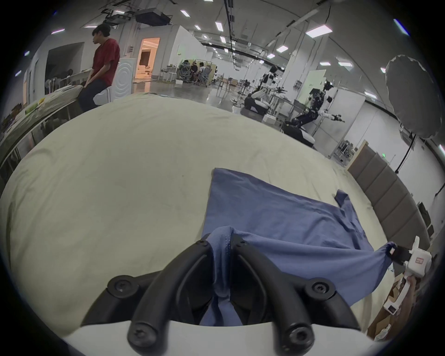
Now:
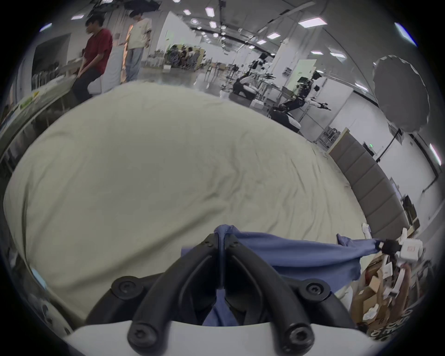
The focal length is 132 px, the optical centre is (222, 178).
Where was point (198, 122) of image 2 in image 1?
[194, 141]
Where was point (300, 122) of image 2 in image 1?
[313, 136]
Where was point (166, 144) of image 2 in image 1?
[141, 175]
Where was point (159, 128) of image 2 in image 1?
[139, 150]
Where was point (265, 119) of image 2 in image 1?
[278, 133]
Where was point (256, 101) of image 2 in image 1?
[268, 116]
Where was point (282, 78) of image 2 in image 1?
[293, 92]
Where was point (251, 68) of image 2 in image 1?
[262, 82]
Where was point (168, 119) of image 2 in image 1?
[155, 137]
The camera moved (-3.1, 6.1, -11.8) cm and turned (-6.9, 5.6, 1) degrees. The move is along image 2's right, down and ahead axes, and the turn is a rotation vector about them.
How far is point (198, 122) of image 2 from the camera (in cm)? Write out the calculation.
Match in image 1: (194, 141)
Lens distortion: small
Corrected for the turn = (194, 141) rotated by (6.9, -5.6, -1) degrees = (178, 123)
Parallax in x = 178 - 198 = -20 px
Pixels from centre = 178 - 222 = -44 px
Depth = (focal length × move right - pixels from centre × move ahead) / parallax = (132 × (-3.1) - (-44) × (-11.8)) / (-20) = (-409.2 - 519.2) / (-20) = -928.4 / (-20) = 46.4 cm
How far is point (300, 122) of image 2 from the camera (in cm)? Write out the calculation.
Match in image 1: (313, 136)
Lens distortion: too large to triangulate
Depth by eye ≈ 303.4 cm
